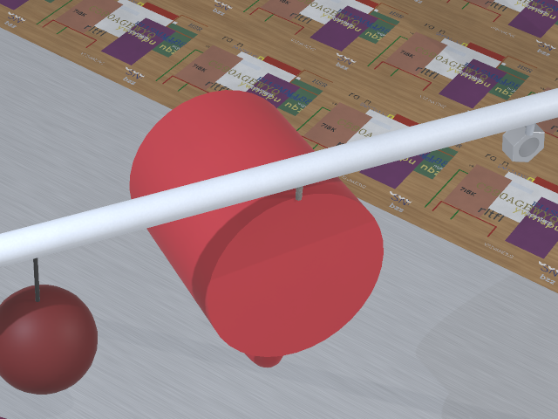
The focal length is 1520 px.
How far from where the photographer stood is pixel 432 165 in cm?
235.0

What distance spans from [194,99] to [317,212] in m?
0.09

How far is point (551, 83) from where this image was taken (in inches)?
99.64

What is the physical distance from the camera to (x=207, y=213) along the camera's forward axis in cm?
62.3

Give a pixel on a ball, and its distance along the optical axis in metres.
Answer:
(45, 340), 0.573 metres

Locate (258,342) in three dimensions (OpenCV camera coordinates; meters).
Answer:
(-0.009, 0.056, 0.642)

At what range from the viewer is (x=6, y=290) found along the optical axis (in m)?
0.99

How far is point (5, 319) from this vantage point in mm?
579

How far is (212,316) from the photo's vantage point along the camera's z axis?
623mm

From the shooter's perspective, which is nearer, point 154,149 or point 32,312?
point 32,312

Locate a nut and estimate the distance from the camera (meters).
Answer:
(522,143), 0.664 meters

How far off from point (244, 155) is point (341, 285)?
69 millimetres

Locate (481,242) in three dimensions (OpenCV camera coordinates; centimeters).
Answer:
(29.7, 4.8, 222.7)

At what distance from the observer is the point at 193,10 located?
2619 millimetres

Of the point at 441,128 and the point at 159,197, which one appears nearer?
the point at 159,197

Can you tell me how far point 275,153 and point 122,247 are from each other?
41.3cm

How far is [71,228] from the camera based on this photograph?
0.56 metres

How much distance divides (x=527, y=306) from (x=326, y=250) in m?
0.41

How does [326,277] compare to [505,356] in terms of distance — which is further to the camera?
[505,356]
